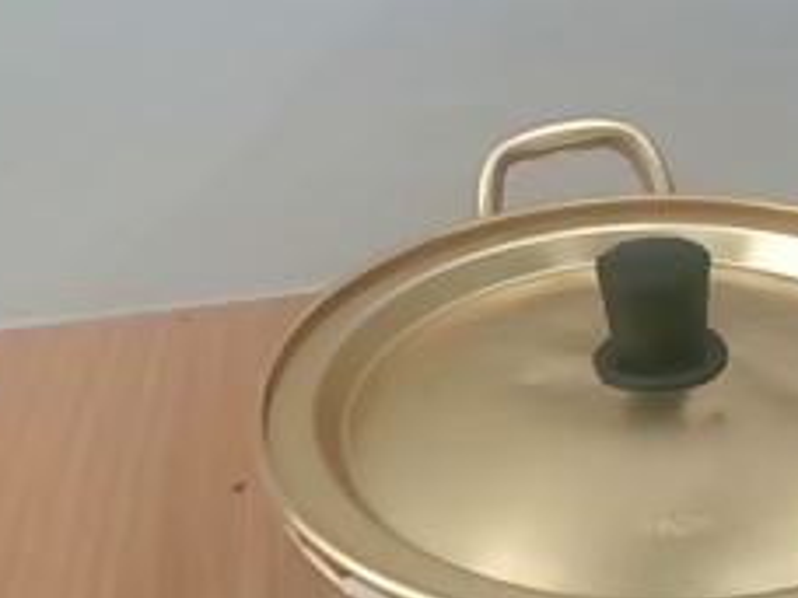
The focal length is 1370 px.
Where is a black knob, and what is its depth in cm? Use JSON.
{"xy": [659, 312], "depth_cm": 27.3}
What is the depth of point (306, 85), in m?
0.46
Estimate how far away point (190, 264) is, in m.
0.49
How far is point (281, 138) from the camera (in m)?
0.47
